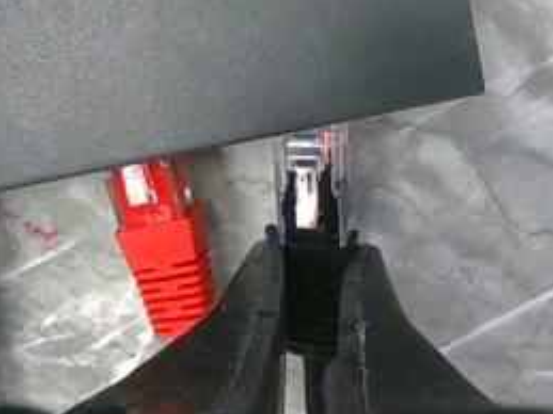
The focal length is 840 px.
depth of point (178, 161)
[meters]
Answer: Roughly 0.144 meters.
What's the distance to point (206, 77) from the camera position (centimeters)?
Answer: Roughly 12.2 centimeters from the viewpoint.
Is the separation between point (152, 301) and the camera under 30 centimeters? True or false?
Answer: True.
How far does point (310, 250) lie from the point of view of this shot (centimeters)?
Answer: About 13.6 centimeters.
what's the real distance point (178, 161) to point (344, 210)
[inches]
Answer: They're about 1.2 inches apart.
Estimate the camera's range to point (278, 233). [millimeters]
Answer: Roughly 143 millimeters.
